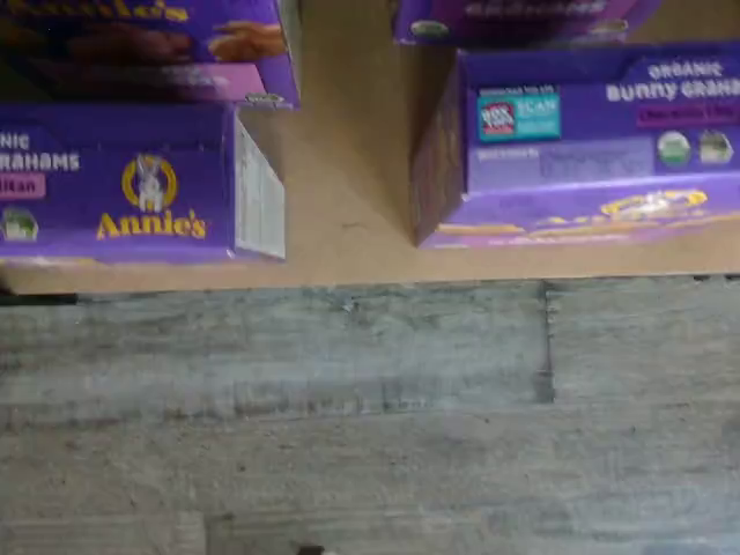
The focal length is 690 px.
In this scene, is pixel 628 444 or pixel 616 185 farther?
pixel 628 444

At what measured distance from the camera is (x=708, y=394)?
1.587 feet

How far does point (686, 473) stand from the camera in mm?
480

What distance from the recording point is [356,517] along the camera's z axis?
18.60 inches

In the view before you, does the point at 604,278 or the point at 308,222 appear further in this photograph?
the point at 604,278

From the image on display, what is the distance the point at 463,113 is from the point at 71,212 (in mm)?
119

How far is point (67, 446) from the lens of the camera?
1.543 ft

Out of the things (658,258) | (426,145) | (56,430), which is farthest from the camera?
(56,430)

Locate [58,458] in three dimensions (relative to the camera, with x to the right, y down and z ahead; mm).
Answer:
(-215, 113, 470)

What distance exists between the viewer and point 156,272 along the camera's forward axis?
1.326 feet

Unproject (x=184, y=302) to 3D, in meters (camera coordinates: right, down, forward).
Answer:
(-0.133, 0.008, 0.476)

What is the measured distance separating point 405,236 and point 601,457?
211 millimetres

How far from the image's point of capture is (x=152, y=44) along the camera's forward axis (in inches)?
11.71

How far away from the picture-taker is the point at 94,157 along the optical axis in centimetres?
20.4

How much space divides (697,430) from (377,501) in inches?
8.86

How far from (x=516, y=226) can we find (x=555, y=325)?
0.217 m

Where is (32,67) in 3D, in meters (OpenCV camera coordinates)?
(-0.164, -0.105, 0.331)

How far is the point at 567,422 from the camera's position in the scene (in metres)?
0.479

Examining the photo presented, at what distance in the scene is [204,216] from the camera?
0.207m

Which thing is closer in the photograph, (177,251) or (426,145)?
(177,251)

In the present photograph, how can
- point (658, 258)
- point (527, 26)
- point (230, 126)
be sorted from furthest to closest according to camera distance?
point (658, 258), point (527, 26), point (230, 126)

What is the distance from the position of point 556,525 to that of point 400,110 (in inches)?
11.56

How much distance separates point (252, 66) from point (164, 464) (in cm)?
27.8
